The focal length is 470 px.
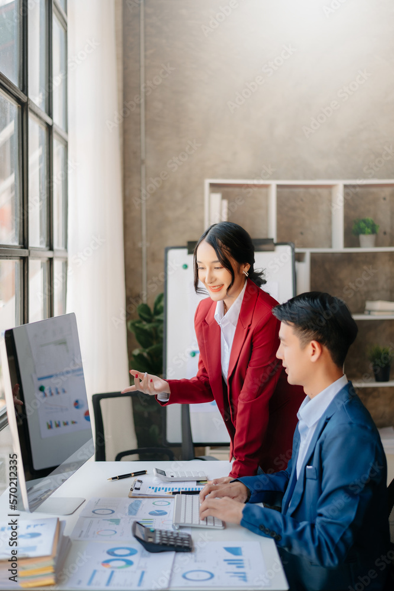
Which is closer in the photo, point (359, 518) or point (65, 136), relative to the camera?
point (359, 518)

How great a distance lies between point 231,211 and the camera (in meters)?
3.60

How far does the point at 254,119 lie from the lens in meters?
3.60

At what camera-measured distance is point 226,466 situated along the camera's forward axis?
1.66 metres

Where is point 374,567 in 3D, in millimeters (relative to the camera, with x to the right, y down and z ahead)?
(428, 657, 1144)

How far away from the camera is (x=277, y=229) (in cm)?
367

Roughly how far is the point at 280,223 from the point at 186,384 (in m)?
2.14

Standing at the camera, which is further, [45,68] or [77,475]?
[45,68]

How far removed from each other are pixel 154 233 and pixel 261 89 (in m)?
1.35

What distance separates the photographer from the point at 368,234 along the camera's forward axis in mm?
3465

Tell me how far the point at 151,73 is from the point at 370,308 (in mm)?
2382

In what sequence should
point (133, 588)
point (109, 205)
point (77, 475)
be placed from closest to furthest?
1. point (133, 588)
2. point (77, 475)
3. point (109, 205)

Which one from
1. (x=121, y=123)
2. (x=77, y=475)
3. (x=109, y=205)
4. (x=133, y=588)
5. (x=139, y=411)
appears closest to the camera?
(x=133, y=588)

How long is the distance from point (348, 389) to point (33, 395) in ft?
2.64

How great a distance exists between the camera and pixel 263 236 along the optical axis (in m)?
3.62

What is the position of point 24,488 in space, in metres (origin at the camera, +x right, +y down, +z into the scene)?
(-0.42, 0.47, 1.16)

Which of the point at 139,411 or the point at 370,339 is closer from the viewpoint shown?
the point at 139,411

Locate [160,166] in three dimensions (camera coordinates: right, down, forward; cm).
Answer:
(-27, -97, 358)

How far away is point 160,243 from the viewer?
11.8 feet

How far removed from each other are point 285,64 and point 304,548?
3454 mm

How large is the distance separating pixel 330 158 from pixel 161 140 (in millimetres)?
1312

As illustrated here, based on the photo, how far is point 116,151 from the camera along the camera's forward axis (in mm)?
3004

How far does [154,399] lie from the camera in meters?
2.19
